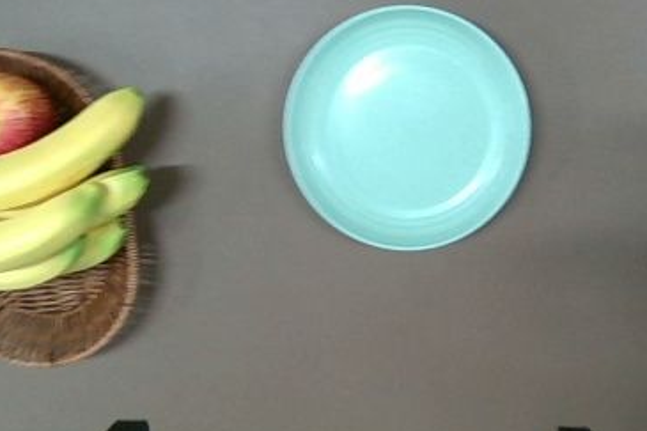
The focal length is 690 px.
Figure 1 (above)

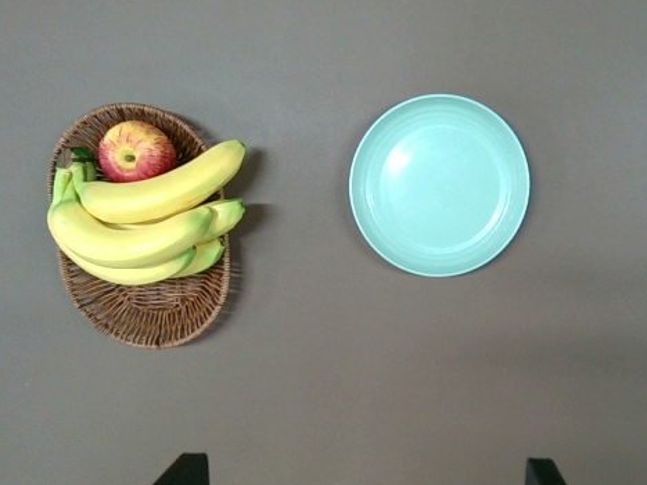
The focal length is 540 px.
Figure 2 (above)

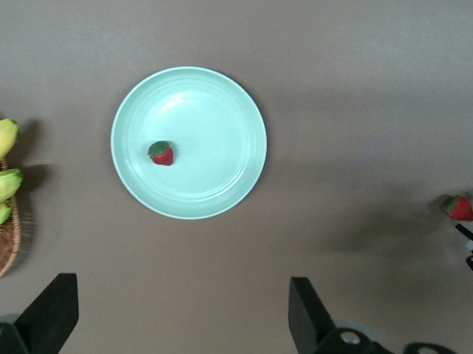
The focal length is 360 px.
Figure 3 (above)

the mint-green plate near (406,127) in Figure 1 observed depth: 57.6 cm.
